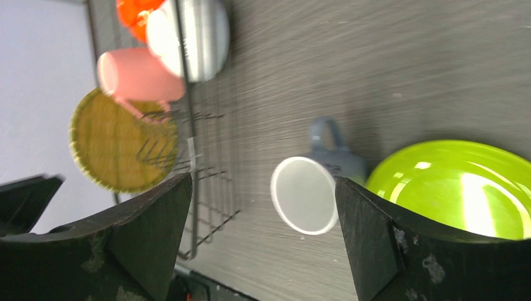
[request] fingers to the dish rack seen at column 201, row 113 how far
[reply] 33 cm
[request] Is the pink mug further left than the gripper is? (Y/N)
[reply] Y
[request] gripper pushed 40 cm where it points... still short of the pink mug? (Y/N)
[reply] N
